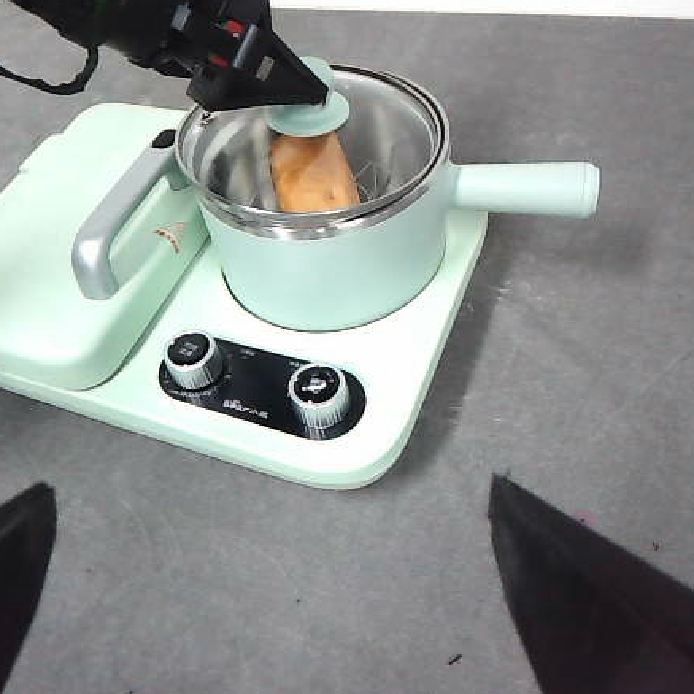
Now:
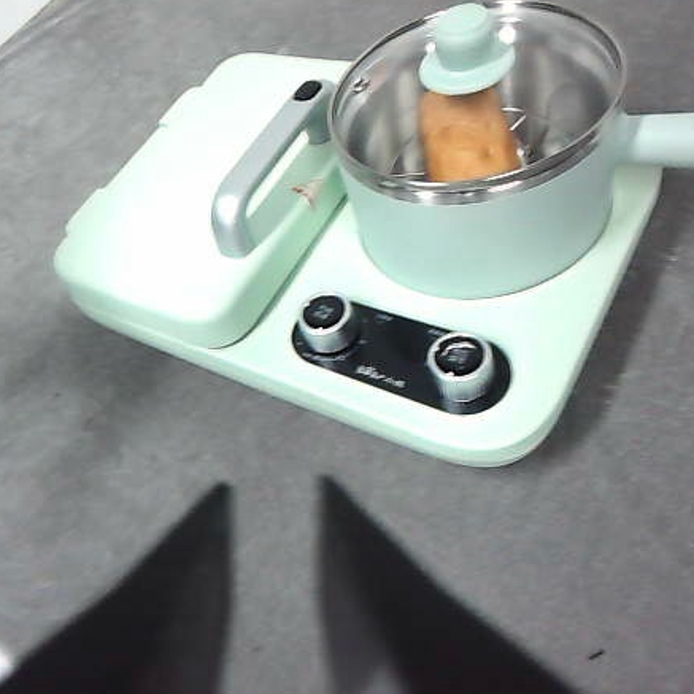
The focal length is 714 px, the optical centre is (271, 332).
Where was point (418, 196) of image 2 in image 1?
[275, 231]
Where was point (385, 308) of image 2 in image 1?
[247, 343]
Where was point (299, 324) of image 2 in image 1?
[165, 362]
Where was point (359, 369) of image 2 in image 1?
[225, 403]
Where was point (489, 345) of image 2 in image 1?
[344, 373]
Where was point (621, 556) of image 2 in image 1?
[471, 563]
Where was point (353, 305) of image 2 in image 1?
[217, 341]
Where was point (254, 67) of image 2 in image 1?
[115, 116]
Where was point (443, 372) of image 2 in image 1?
[303, 401]
